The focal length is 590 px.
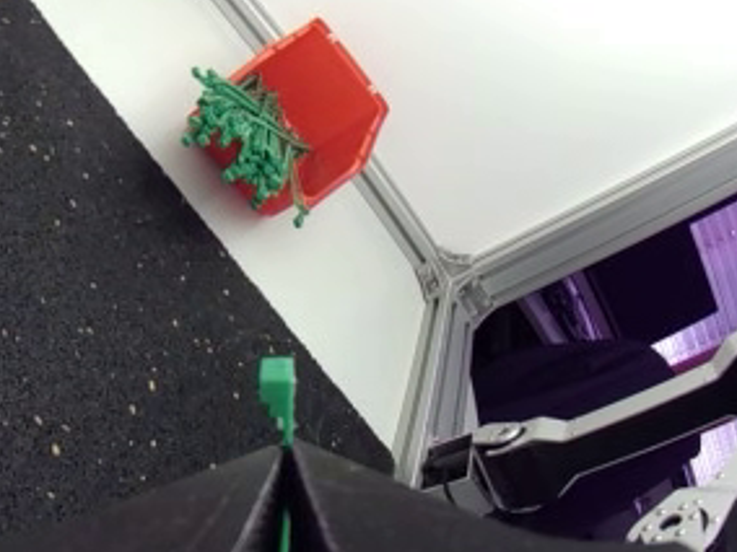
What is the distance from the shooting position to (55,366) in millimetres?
314

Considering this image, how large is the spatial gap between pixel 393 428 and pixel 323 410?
5.39 inches

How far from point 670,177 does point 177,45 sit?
2.181ft

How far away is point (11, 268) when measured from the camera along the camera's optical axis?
313 millimetres

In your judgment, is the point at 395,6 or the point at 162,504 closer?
the point at 162,504

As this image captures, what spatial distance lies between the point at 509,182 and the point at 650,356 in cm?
51.6

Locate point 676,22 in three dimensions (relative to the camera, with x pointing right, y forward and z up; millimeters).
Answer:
(424, 664, 340)

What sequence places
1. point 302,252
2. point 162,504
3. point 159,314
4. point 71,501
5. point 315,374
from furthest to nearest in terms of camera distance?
1. point 302,252
2. point 315,374
3. point 159,314
4. point 71,501
5. point 162,504

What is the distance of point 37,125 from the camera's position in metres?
0.37

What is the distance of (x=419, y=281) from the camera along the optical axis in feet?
2.89

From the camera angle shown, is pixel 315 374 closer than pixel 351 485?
No

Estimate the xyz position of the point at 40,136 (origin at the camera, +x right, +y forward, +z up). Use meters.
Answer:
(-0.236, 0.373, 0.106)

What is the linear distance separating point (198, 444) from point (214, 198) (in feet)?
0.82

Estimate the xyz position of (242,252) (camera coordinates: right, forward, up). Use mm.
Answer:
(-118, 543, 22)

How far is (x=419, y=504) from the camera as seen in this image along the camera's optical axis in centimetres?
6.7

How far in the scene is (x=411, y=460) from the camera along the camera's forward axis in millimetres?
585

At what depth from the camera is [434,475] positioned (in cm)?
56.2

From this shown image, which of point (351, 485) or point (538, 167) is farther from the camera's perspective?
point (538, 167)

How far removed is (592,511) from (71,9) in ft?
4.37

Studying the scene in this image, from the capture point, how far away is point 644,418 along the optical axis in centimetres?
42.3

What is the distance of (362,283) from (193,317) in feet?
1.03

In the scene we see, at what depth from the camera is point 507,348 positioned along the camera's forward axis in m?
1.32

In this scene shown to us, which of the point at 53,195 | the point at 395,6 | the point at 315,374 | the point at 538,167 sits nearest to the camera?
the point at 53,195
